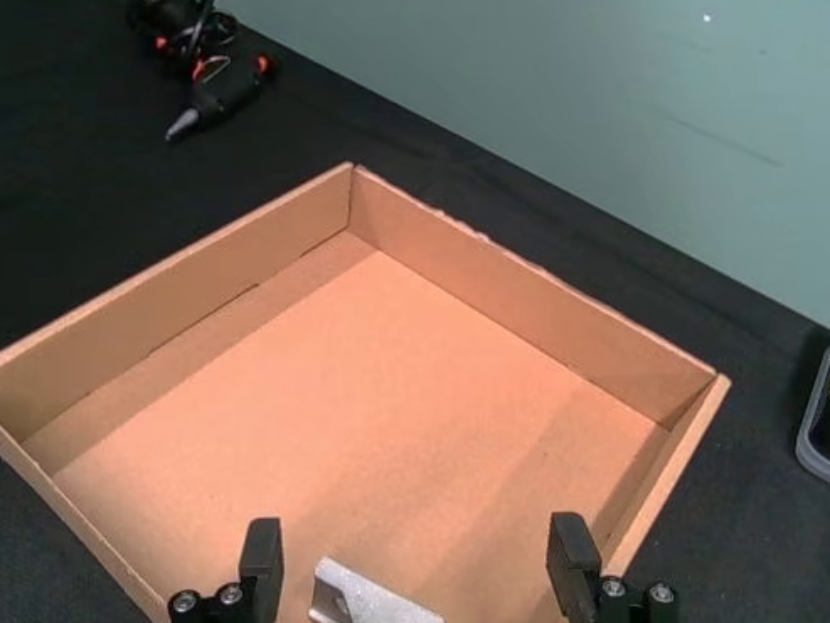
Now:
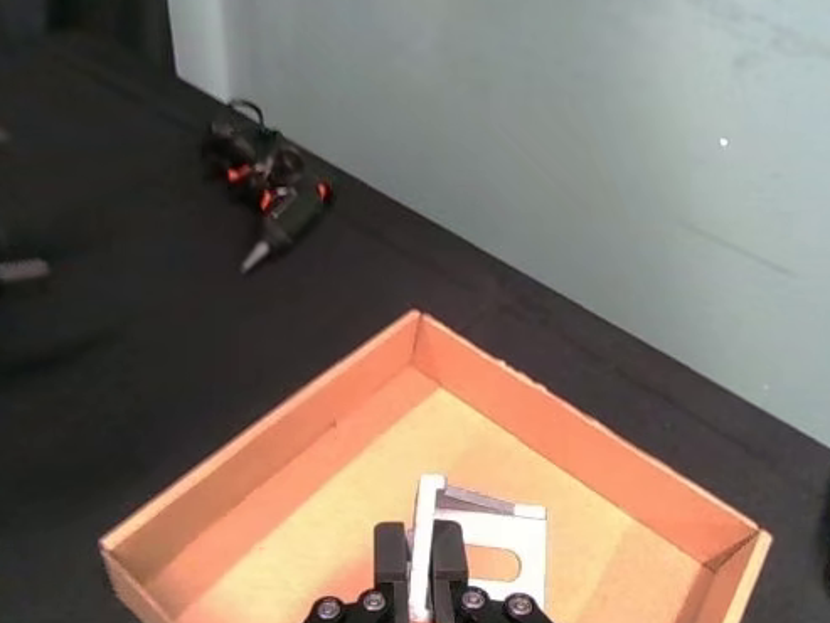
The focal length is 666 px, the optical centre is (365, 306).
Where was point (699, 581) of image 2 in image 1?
[651, 440]
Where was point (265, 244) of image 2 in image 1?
[193, 112]
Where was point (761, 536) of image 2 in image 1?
[719, 381]
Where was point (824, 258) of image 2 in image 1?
[811, 141]
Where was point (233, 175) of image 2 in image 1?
[160, 43]
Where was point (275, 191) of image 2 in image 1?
[208, 59]
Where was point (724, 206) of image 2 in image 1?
[707, 90]
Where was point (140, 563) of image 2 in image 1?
[15, 411]
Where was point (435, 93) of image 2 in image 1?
out of view
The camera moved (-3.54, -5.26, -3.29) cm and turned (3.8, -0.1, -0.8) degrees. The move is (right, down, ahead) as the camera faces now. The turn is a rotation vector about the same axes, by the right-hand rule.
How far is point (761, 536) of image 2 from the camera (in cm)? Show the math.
Same point in image 1: (719, 381)
Lens distortion: small
Without the rotation = (719, 381) rotated by (-3.8, 0.1, 0.8) degrees = (723, 431)
Shift in y = 431 − 536 = -105 px
Pixels from centre = 431 − 306 = 125 px
Depth = (focal length × move down − pixels from centre × move ahead) / shift = (666 × (-5.26) − 125 × (-3.29)) / (-105) = (-3503.16 − (-411.25)) / (-105) = -3091.91 / (-105) = 29.4 cm
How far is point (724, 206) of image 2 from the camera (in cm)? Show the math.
Same point in image 1: (707, 90)
Lens distortion: small
Without the rotation = (707, 90) rotated by (-3.8, 0.1, 0.8) degrees = (705, 142)
Shift in y = 142 − 206 = -64 px
Pixels from centre = 142 − 306 = -164 px
Depth = (focal length × move down − pixels from centre × move ahead) / shift = (666 × (-5.26) − (-164) × (-3.29)) / (-64) = (-3503.16 − 539.56) / (-64) = -4042.72 / (-64) = 63.2 cm
